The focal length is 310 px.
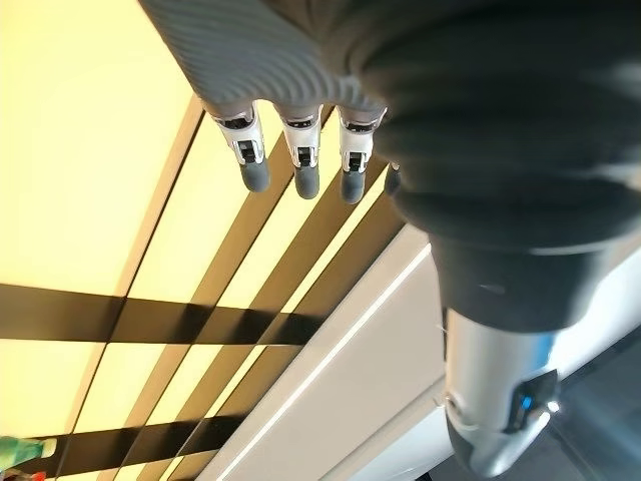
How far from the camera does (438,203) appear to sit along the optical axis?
6.3 centimetres

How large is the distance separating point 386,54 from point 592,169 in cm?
3.9

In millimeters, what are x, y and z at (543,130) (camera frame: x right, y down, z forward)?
(34, -20, 49)

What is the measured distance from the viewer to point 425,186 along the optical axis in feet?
0.209

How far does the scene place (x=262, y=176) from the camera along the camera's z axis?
0.171 m

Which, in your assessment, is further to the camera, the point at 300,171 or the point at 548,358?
the point at 300,171

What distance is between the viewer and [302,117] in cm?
12.9

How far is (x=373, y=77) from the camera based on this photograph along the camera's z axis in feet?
0.199

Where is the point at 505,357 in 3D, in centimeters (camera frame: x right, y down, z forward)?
(3.8, 2.1, 6.8)

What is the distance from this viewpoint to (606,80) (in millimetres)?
44

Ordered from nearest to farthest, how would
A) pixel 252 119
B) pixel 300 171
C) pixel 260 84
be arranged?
pixel 260 84 → pixel 252 119 → pixel 300 171

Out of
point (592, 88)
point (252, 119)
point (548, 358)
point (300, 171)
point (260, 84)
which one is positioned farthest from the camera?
point (300, 171)

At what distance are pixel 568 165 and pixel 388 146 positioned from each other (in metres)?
0.031

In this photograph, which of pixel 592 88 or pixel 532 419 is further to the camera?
pixel 532 419

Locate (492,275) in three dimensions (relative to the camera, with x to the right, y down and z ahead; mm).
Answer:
(32, 3, 62)

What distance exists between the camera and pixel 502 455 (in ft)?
0.262

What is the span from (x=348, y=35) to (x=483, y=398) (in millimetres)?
83

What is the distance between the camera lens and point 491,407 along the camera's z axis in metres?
0.075

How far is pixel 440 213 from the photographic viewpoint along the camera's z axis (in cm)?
6.3

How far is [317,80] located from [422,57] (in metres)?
0.037

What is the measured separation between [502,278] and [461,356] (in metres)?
0.024

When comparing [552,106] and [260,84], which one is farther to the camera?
[260,84]
